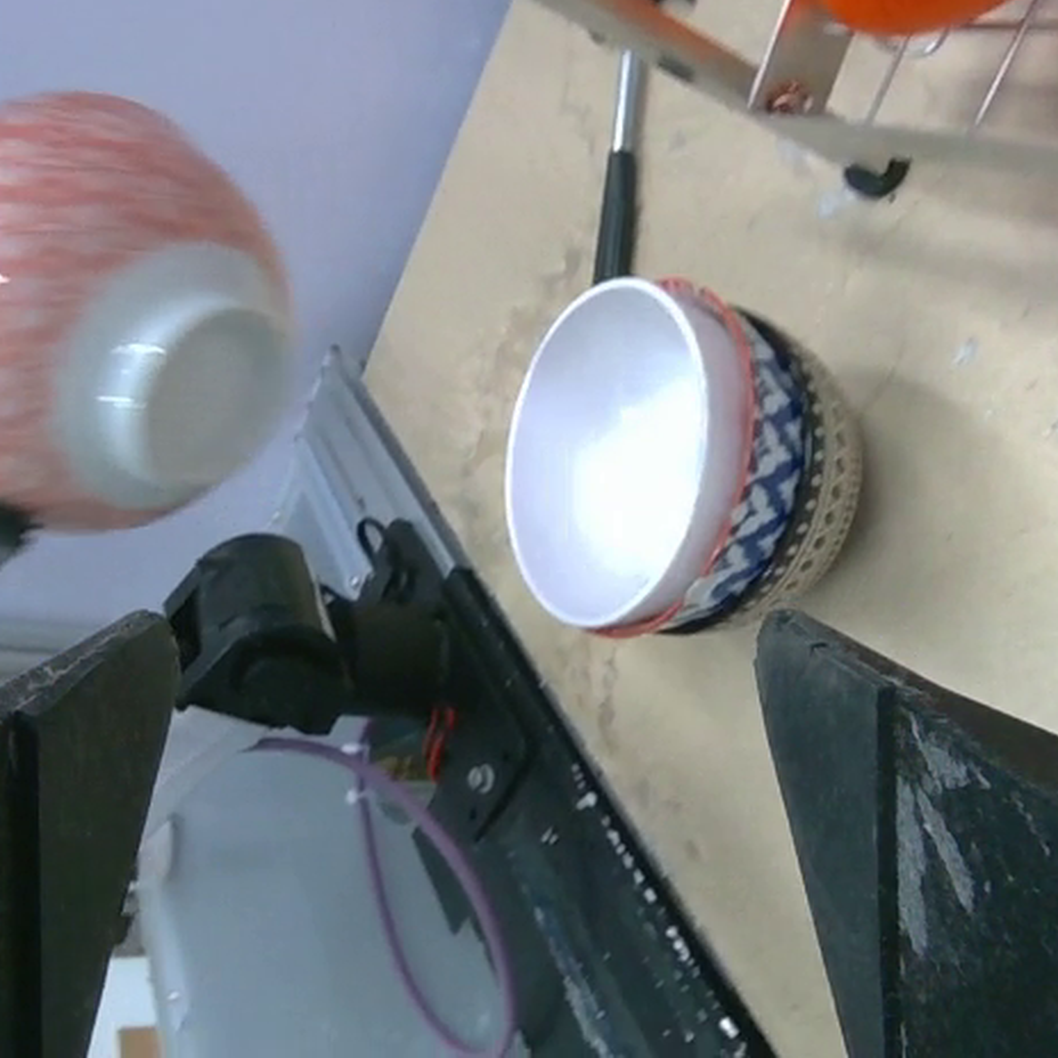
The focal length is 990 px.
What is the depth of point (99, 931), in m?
0.120
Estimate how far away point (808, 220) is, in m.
0.377
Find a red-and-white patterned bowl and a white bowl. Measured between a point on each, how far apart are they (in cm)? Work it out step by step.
Red-and-white patterned bowl: pixel (64, 327), depth ~ 21.1 cm
White bowl: pixel (630, 418), depth ~ 35.6 cm
Offset across the image ~ 14.3 cm
Depth offset = 35.6 - 21.1 = 14.5 cm
Total distance = sqrt(offset across the image**2 + depth offset**2) = sqrt(14.3**2 + 14.5**2) = 20.4 cm
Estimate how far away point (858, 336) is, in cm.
35.1
